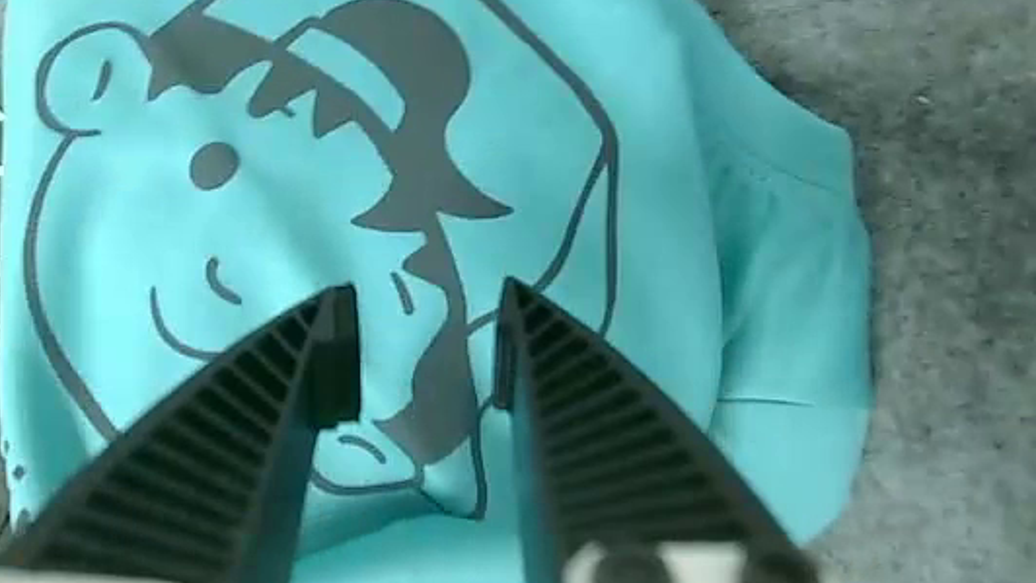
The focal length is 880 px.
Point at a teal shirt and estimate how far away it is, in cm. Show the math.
Pixel: (380, 67)
Endpoints: (2, 205), (855, 205)
Apparent size = 855 - 2 = 853 px
Physical size ≈ 20.1 cm
Depth = focal length · physical size / apparent size = 880 · 20.1 / 853 = 20.7 cm
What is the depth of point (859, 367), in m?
0.227
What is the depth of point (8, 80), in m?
0.199
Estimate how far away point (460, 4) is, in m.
0.204
